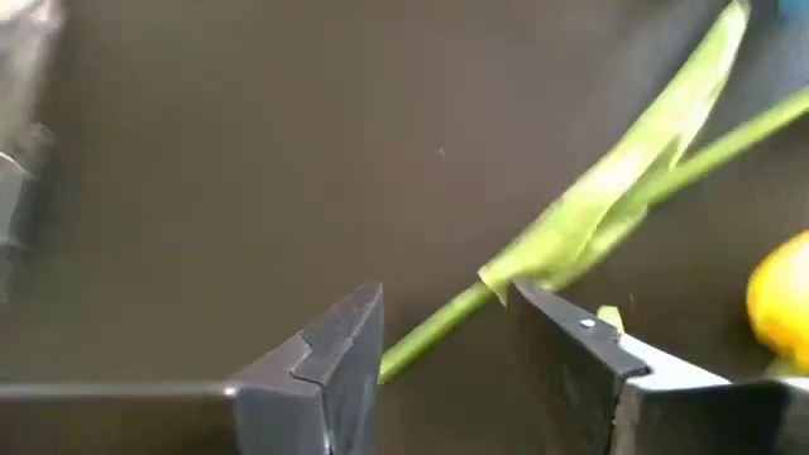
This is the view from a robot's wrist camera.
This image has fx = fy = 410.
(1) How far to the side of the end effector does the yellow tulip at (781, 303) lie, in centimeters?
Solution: right by 5.9
